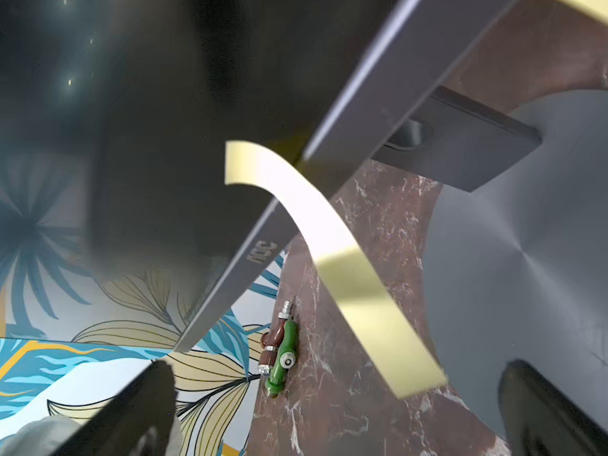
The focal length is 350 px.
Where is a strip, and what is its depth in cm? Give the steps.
Location: (391, 342)
Opposite edges: (236, 141), (432, 387)
Size in the image = sqrt((432 - 236)^2 + (387 - 141)^2) = 315 px
Real size: about 7.2 cm
Distance = focal length * real size / size in the image = 350 * 7.2 / 315 = 8.0 cm
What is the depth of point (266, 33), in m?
0.065
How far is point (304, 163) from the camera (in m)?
0.094
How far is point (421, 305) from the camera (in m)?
0.315
